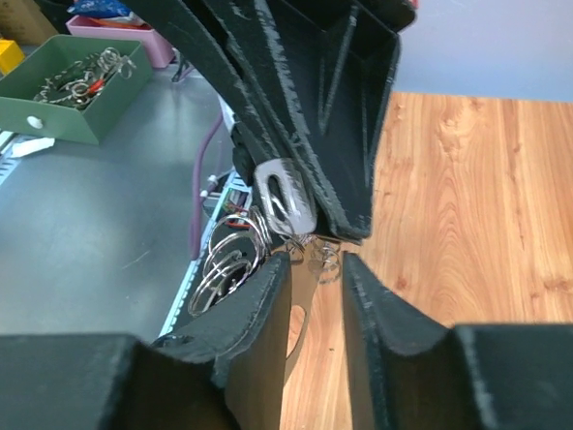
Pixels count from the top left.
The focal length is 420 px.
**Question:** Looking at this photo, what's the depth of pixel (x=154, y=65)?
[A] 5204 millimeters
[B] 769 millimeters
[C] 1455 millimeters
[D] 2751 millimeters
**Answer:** [B]

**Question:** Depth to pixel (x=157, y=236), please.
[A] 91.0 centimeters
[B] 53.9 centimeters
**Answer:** [B]

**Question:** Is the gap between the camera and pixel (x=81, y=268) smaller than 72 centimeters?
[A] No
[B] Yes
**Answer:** [B]

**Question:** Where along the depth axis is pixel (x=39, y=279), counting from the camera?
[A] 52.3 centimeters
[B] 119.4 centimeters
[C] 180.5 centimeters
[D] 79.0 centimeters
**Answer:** [A]

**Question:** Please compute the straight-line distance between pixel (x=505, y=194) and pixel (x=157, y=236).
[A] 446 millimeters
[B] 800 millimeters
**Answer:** [A]

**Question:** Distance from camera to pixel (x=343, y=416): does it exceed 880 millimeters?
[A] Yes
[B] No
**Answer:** [B]

